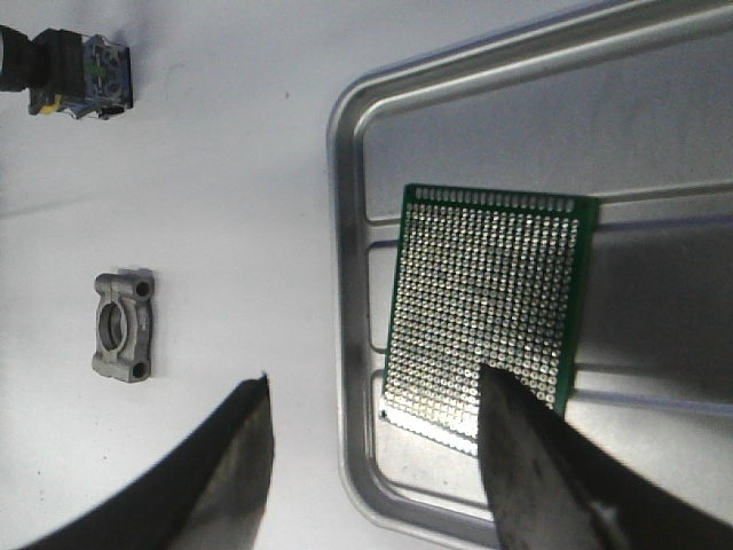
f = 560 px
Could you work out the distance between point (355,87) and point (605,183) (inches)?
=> Close to 3.5 inches.
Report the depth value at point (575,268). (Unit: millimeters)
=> Close to 156 millimeters.
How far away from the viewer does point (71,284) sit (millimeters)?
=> Looks like 352 millimeters.
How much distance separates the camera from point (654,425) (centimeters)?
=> That's 14.6 centimeters.
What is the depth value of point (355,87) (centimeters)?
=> Point (355,87) sits about 19.2 centimeters away.
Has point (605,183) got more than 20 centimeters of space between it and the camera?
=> No.
